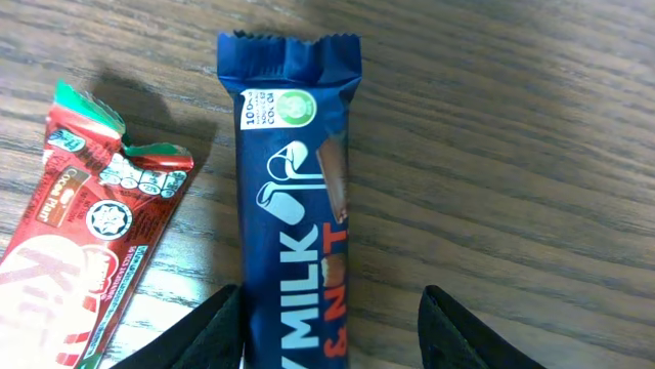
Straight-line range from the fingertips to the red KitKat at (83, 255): 63 mm.
